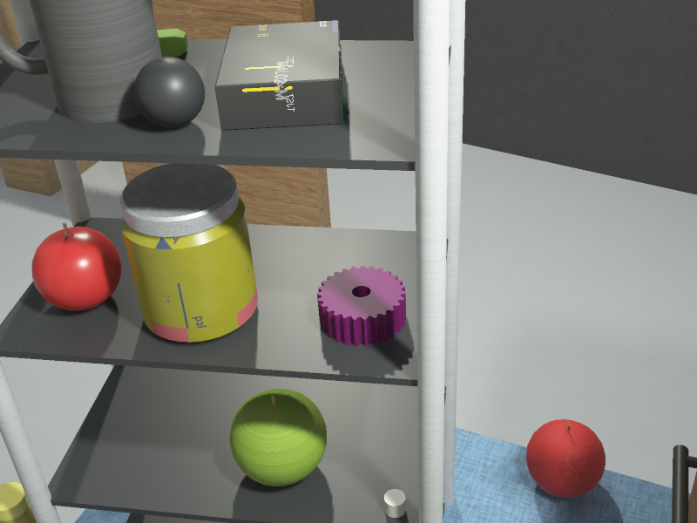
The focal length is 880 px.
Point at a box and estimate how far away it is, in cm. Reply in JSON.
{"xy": [280, 76], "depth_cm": 49.2}
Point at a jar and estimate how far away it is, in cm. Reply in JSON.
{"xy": [189, 251], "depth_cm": 54.2}
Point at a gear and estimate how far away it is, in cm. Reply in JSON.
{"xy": [362, 305], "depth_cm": 57.7}
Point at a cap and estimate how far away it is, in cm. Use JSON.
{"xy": [395, 503], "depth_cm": 64.9}
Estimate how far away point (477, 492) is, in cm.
87.1
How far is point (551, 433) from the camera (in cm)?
84.0
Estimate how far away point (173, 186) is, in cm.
56.3
